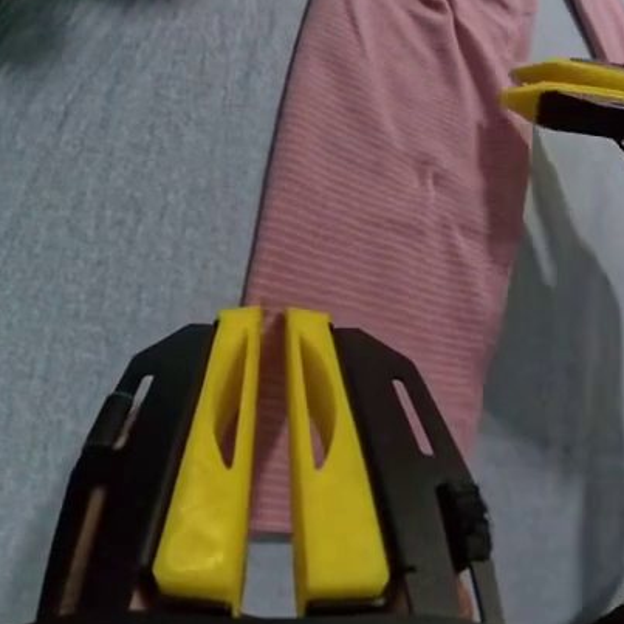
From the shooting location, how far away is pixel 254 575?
17.1 cm

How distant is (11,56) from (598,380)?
1.401 feet

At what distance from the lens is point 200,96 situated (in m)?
0.195

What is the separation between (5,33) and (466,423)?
1.042 ft

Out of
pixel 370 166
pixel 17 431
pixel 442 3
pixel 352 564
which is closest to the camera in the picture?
pixel 352 564

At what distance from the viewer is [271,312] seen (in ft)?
0.610

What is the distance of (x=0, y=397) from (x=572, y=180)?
40.9 cm

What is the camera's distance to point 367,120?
23.2 centimetres

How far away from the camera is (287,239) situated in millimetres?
199

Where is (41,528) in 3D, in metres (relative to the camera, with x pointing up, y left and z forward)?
(-0.086, 0.105, 0.138)

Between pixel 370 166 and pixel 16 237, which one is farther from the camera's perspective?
pixel 370 166

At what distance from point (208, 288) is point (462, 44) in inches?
10.58

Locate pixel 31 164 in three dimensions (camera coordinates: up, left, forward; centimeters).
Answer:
(6.5, 11.9, 15.7)

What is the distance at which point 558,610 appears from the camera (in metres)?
0.256

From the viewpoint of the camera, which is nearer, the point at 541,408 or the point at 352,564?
the point at 352,564

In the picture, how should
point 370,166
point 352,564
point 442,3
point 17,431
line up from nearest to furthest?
point 352,564 → point 17,431 → point 370,166 → point 442,3

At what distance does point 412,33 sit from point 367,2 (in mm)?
37

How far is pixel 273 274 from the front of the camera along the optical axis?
0.193 meters

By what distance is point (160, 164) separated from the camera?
0.182 m

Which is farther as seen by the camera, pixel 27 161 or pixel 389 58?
pixel 389 58

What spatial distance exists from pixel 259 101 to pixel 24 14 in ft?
0.442

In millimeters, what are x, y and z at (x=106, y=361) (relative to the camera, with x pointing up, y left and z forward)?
(-20, 81, 160)

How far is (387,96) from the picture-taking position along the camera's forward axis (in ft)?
0.795
